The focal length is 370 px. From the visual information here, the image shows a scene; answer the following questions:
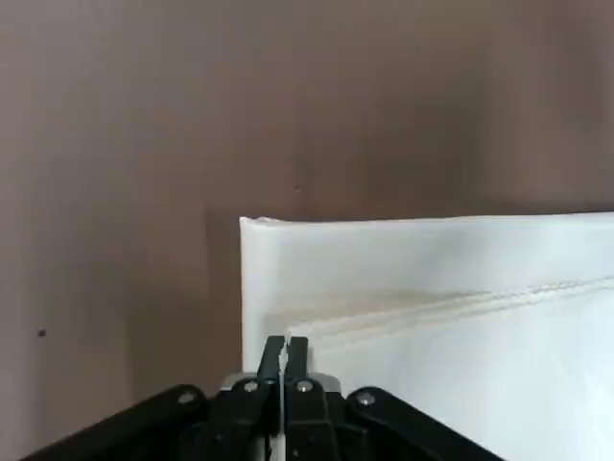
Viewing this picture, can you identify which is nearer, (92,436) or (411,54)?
(92,436)

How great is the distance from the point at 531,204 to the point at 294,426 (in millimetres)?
212

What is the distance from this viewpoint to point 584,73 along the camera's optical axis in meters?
0.24

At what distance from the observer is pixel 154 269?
0.597ft

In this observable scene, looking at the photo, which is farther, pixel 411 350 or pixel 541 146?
pixel 541 146

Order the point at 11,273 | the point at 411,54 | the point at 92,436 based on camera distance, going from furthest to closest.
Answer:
the point at 411,54, the point at 11,273, the point at 92,436

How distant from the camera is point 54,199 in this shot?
0.17m

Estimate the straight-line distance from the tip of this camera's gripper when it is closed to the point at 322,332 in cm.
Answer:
3.0

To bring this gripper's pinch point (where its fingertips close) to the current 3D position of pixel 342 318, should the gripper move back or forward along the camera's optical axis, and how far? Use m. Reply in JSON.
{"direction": "forward", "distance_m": 0.032}

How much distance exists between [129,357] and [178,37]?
0.525 ft

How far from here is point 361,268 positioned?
0.19 m

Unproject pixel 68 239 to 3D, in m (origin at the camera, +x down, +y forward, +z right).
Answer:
(0.002, 0.174, -0.113)

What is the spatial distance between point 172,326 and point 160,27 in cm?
14.8

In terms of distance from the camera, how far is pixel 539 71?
23.1 centimetres

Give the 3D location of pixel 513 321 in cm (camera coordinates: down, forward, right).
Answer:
(5.0, 21.5, 11.9)

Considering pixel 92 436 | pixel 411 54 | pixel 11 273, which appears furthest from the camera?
pixel 411 54

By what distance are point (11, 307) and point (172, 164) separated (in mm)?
98

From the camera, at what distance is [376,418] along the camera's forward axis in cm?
9.5

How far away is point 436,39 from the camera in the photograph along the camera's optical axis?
21.6cm

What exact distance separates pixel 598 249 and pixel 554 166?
5.9cm

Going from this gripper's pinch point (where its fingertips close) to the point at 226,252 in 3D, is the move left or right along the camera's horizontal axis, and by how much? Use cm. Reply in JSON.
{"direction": "left", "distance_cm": 3.3}

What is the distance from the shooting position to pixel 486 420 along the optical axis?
21.3 cm

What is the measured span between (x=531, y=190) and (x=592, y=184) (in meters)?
0.05

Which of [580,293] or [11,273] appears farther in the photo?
[580,293]

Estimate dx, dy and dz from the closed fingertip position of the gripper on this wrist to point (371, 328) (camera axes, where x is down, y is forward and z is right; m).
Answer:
(-0.003, 0.034, 0.040)

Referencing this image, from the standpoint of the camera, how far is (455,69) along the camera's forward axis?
218 mm

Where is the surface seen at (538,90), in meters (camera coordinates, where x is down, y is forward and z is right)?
(-0.091, 0.231, 0.144)
